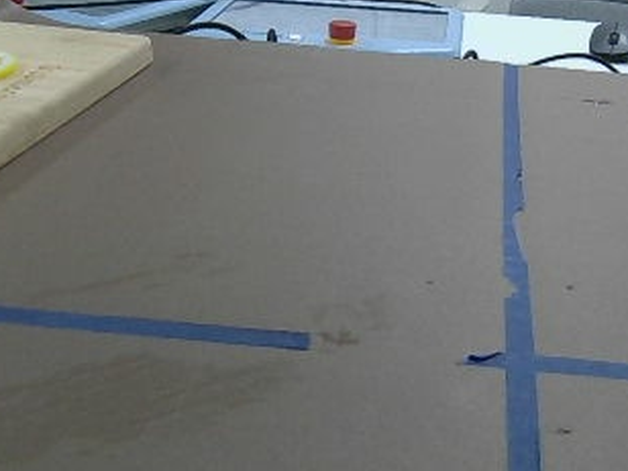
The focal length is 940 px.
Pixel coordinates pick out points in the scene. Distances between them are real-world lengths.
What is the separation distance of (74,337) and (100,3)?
2.760 ft

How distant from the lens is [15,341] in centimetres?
32.0

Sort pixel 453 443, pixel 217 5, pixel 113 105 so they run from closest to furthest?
pixel 453 443 → pixel 113 105 → pixel 217 5

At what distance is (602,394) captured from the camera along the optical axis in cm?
29.4

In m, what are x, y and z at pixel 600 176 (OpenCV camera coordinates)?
(0.147, -0.031, 0.472)

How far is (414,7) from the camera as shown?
1165 millimetres

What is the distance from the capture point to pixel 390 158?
0.49 meters

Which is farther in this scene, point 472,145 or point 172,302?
point 472,145

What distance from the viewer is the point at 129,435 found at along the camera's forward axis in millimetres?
274

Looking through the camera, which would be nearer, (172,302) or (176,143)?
(172,302)

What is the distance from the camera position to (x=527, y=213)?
42.6cm

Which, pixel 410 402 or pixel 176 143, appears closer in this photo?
pixel 410 402

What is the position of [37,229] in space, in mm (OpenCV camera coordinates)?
(-110, -2, 398)

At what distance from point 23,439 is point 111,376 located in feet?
0.12

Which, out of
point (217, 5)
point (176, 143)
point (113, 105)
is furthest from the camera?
point (217, 5)

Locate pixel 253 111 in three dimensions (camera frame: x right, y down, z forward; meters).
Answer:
(-0.034, -0.071, 0.549)

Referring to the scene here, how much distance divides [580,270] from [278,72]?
303mm

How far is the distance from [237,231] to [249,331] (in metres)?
0.08

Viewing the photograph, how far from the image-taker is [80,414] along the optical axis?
0.28 meters

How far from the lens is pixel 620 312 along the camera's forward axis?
0.34 metres

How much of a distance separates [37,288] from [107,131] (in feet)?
0.56

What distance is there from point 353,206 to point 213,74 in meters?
0.22

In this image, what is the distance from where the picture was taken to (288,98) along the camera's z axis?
1.878ft
